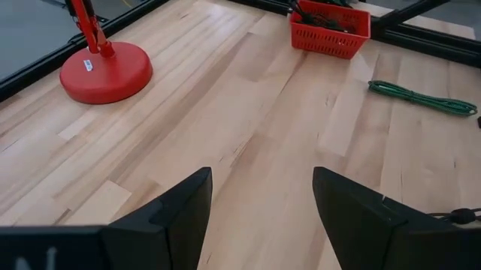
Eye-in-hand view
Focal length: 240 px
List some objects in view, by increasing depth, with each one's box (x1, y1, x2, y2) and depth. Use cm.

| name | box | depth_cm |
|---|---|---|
| black cable | [429, 208, 481, 224] | 29.1 |
| green cable bundle | [368, 80, 477, 116] | 40.8 |
| red desk lamp | [60, 0, 153, 104] | 40.8 |
| red plastic basket | [290, 0, 371, 59] | 47.4 |

